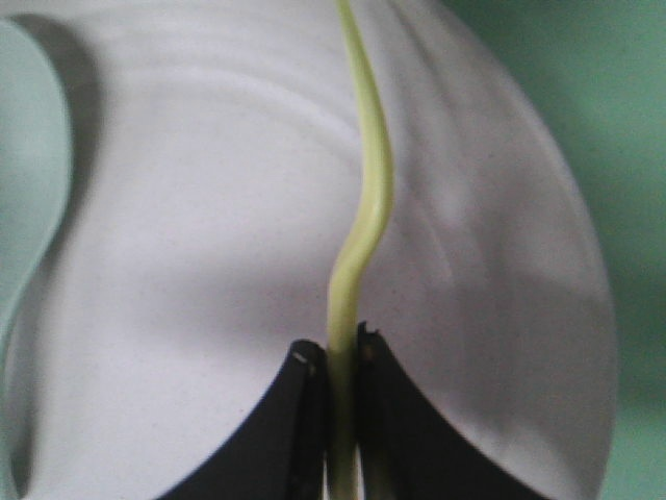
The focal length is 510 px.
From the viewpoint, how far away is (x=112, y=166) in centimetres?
14.9

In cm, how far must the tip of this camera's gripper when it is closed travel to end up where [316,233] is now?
4.5

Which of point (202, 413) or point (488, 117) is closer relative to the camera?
point (488, 117)

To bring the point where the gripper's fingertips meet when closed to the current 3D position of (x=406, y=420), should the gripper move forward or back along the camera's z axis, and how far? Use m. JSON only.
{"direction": "back", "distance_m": 0.037}

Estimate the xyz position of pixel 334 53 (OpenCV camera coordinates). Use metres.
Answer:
(0.001, -0.047, 0.132)

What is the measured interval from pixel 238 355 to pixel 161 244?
4.0cm

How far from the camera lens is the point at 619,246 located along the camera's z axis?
0.139 m

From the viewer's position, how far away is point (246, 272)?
15.0cm

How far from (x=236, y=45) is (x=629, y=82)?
0.333 feet

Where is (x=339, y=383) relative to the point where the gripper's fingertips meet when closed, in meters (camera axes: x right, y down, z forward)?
(-0.001, -0.002, -0.012)

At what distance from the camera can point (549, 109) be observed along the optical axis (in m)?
0.135

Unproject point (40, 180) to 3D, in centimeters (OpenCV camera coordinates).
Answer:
(-7.8, -1.5, 13.9)

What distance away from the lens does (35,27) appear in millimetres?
141

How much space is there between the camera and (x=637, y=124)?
134 millimetres

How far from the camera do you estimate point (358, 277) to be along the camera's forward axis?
130 millimetres

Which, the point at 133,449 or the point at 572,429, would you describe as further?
the point at 133,449

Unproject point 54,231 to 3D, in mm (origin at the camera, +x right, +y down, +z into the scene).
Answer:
(-76, -2, 143)

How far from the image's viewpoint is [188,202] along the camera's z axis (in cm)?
14.9

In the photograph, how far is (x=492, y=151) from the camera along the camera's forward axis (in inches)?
5.23

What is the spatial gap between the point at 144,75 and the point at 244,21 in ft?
0.105

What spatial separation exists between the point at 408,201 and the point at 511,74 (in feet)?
0.137

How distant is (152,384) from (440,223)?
0.100 meters

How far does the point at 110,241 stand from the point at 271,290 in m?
0.050

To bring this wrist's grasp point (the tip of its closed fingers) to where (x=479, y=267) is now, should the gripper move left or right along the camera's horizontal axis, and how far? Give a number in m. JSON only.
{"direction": "right", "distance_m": 0.037}

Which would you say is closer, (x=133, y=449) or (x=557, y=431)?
(x=557, y=431)
